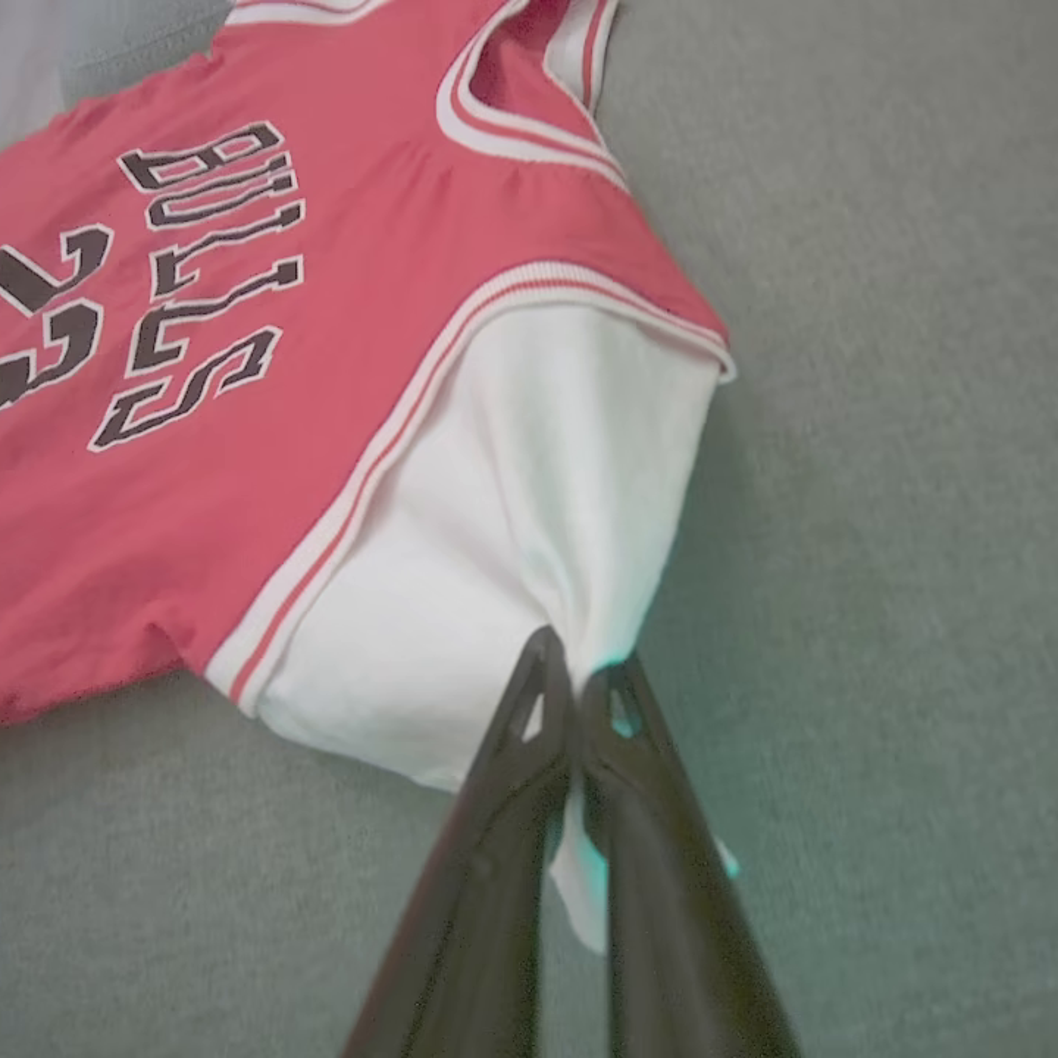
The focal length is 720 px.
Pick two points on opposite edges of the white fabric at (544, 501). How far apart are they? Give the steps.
Physical size ≈ 10.2 cm
Opposite edges: (389, 767), (646, 330)
Size in pixels = √((646 - 389)² + (767 - 330)²) = 507 px
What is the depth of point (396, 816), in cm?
18.2
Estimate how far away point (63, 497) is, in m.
0.216
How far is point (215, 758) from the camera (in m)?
0.195
